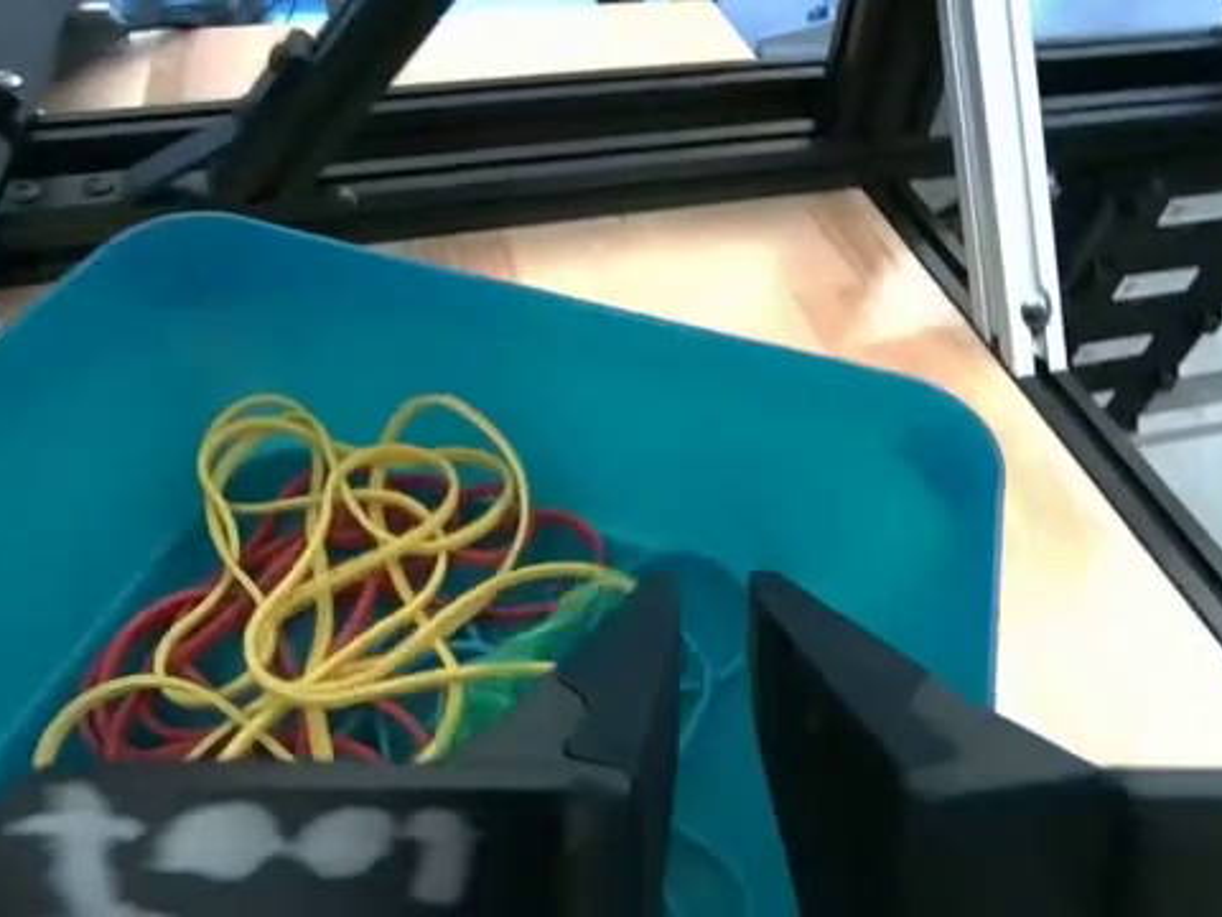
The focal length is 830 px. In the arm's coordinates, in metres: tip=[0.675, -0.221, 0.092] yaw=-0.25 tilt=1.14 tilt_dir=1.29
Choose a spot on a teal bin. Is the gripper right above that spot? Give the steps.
Teal bin: pixel (754, 457)
Where the gripper would land: (679, 830)
Offset right in the image: about 0.014 m
Offset up in the image: about 0.062 m
Image right, in the arm's axes = (cos(yaw), sin(yaw)) = (cos(-0.25), sin(-0.25)) = (0.969, -0.247)
Image up, in the arm's axes = (-sin(yaw), cos(yaw)) = (0.247, 0.969)
Move = offset right * image right + offset up * image up = 0.014 * (0.969, -0.247) + 0.062 * (0.247, 0.969) = (0.029, 0.057) m
New position = tip + move = (0.675, -0.221) + (0.029, 0.057) = (0.704, -0.164) m
Length of the move = sqrt(0.029^2 + 0.057^2) = 0.064 m
Lined up (within 0.02 m)? 0.064 >= 0.02, so no
